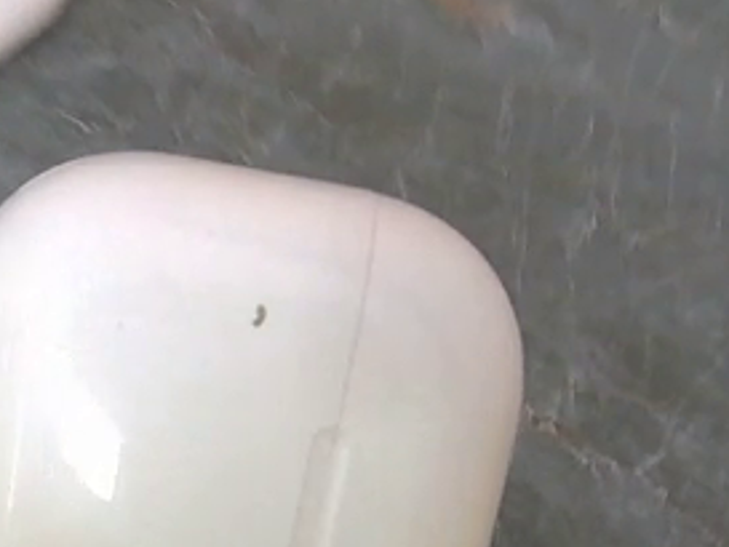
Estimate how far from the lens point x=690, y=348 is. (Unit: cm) Estimated at 29.1 centimetres.
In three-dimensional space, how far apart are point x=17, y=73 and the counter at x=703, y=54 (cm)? I'd say 19.6 centimetres.
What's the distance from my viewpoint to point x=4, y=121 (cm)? Point x=4, y=121 sits about 25.4 centimetres away.
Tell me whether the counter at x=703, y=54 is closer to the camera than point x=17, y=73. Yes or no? no
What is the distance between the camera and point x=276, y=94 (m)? Depth: 0.279 metres.
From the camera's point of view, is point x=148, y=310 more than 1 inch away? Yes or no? yes
